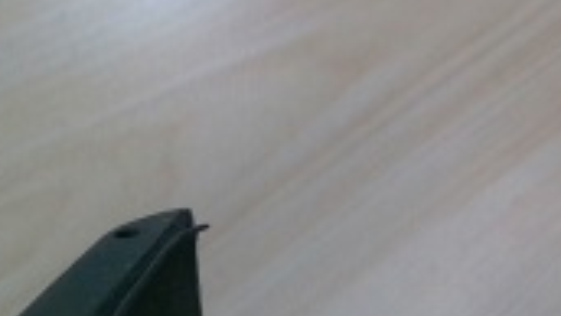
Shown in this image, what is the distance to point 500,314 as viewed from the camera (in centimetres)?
14.5

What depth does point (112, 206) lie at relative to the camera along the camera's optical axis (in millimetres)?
172

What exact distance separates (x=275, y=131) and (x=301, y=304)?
49 mm

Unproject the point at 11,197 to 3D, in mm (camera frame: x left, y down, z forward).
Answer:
(62, 10, 175)

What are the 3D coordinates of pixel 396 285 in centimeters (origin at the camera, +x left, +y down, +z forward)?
(-2.6, 2.8, 15.2)

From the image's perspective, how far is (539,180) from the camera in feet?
0.546

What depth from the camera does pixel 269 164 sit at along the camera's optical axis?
17.6 cm

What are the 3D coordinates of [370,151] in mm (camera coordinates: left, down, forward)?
(-23, -2, 176)

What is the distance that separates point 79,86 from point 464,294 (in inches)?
4.51

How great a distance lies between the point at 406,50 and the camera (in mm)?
198

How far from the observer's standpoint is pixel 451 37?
20.0 centimetres

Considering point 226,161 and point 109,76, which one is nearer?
point 226,161

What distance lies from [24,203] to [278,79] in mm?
70

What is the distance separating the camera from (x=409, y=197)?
0.546ft

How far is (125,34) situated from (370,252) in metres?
0.099

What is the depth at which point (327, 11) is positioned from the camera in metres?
0.210

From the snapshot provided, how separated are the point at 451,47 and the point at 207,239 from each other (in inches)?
3.49

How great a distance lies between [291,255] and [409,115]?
51mm

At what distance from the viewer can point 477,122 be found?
179mm
